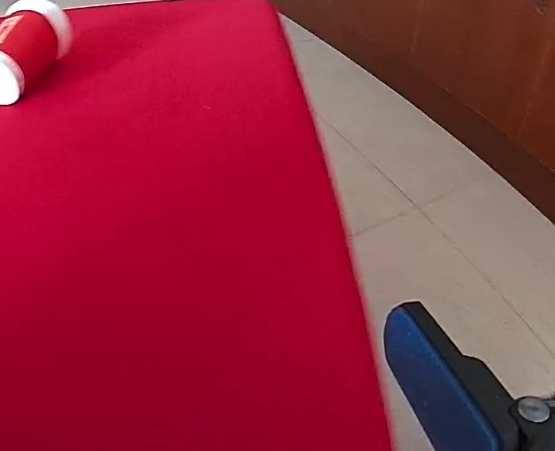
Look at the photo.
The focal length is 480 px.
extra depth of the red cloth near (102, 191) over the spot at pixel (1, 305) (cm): 6
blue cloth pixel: Not visible.
